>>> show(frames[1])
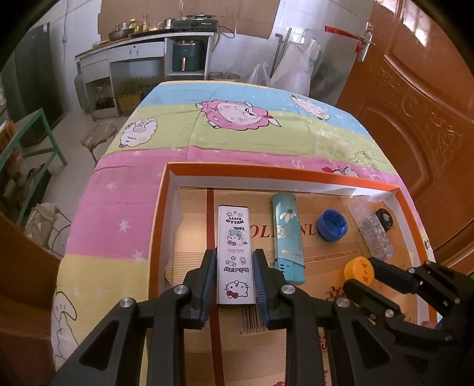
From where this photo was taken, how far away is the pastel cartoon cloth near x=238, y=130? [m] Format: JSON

{"answer_m": 0.233}

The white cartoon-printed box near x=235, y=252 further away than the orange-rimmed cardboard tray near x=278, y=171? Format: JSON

{"answer": false}

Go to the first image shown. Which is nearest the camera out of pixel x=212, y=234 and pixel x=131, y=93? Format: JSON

{"answer": "pixel x=212, y=234"}

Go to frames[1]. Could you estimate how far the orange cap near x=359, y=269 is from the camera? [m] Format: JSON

{"answer_m": 0.119}

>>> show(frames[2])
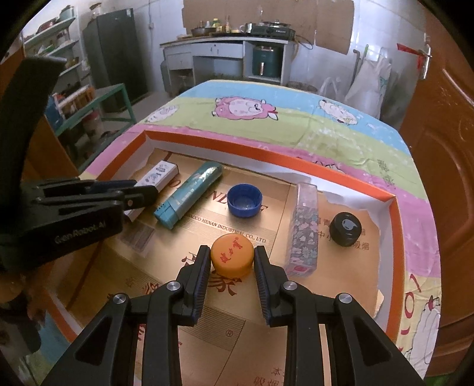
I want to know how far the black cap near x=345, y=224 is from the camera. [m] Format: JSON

{"answer_m": 0.134}

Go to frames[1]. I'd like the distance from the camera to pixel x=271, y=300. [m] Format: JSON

{"answer_m": 0.074}

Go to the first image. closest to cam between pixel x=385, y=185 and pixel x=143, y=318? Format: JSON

{"answer": "pixel x=143, y=318"}

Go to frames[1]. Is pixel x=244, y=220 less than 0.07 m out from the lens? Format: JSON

{"answer": false}

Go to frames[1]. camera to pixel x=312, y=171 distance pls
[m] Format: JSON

{"answer_m": 0.158}

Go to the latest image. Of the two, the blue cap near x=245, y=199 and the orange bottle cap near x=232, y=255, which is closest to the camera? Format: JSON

{"answer": "orange bottle cap"}

